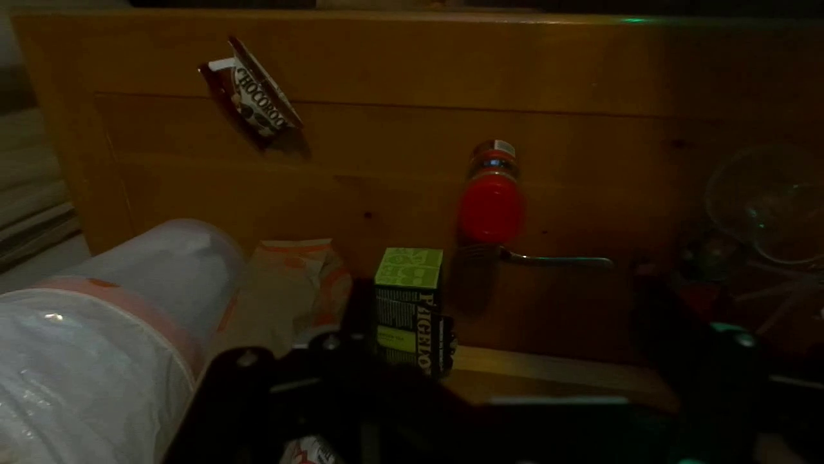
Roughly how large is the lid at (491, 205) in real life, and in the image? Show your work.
True size ≈ 5.6 cm
Opposite edges: (491, 174), (491, 242)
Size in pixels = 242 - 174 = 68 px
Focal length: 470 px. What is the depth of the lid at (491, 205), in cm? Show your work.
Depth = focal length · true size / size in pixels = 470 · 5.6 / 68 = 38.7 cm
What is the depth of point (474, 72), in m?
0.465
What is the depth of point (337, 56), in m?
0.481
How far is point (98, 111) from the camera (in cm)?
55.3
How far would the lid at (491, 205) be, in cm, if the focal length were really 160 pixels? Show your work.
Depth = focal length · true size / size in pixels = 160 · 5.6 / 68 = 13.2 cm
